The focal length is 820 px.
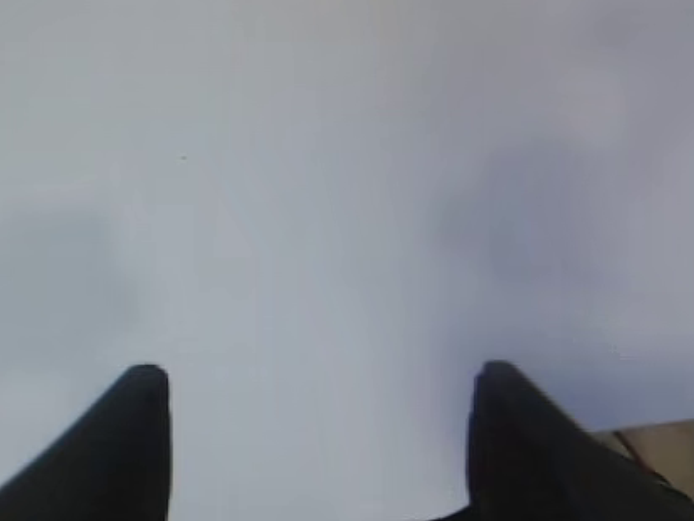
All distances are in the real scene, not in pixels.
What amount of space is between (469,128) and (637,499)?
0.960ft

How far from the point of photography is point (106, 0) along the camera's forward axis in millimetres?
347

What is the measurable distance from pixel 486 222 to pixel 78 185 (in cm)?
17.4

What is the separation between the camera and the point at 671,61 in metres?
0.384

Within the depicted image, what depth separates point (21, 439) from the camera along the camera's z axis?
1.046 ft

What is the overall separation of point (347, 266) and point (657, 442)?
16.1 cm

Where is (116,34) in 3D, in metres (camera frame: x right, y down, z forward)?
(-0.099, -0.097, 0.346)

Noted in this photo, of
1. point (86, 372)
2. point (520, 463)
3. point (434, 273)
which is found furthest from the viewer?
point (434, 273)

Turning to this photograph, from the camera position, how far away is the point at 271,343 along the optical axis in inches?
13.37

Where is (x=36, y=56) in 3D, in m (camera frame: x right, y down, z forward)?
(-0.131, -0.086, 0.339)

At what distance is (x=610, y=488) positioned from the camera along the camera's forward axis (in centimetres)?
8.8

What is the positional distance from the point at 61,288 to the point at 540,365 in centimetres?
20.0

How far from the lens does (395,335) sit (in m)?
0.348

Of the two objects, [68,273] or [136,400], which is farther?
[68,273]

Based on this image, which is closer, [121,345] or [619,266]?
[121,345]

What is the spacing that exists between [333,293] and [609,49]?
0.170 metres

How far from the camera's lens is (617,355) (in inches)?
14.31

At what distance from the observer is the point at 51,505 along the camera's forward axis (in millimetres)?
82

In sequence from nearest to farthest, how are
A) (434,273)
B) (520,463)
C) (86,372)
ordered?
1. (520,463)
2. (86,372)
3. (434,273)

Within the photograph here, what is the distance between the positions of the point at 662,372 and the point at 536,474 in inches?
11.65

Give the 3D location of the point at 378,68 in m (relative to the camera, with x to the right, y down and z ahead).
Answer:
(0.014, -0.085, 0.362)

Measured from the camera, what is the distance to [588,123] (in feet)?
1.228

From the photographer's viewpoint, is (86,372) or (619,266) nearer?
(86,372)
